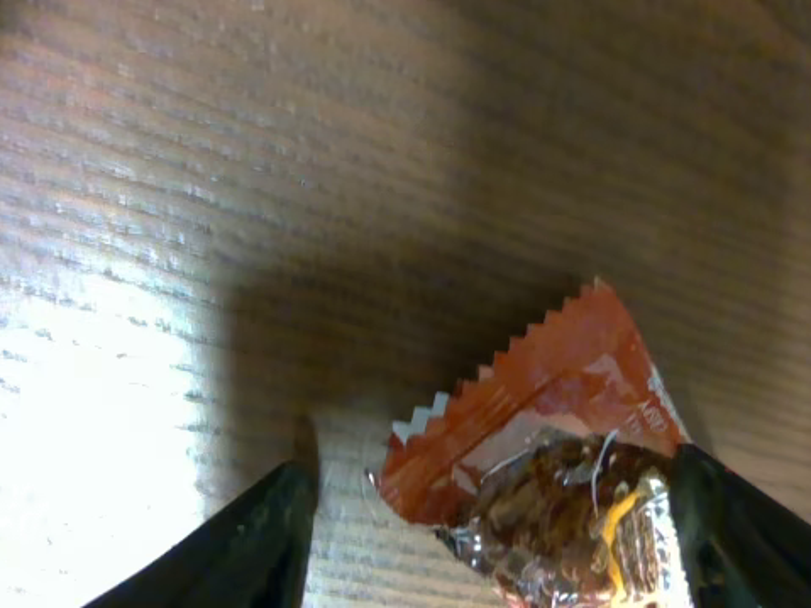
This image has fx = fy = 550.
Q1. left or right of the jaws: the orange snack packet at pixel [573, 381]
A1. right

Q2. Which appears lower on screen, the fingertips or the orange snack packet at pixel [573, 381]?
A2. the fingertips

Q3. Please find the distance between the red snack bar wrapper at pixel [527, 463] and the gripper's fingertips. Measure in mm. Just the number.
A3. 13

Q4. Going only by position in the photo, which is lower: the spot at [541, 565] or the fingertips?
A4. the spot at [541, 565]

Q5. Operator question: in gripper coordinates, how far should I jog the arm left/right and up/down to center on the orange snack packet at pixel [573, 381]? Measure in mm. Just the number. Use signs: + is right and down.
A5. [16, -21]

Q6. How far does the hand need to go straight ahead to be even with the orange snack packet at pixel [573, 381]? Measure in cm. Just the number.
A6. 0.6

